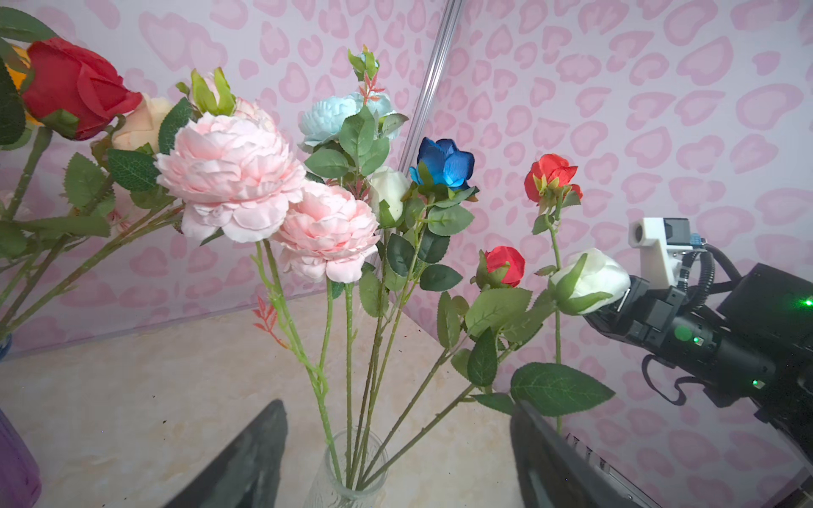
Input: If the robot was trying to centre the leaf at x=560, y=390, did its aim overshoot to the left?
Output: Yes
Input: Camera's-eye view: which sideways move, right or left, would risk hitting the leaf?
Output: Right
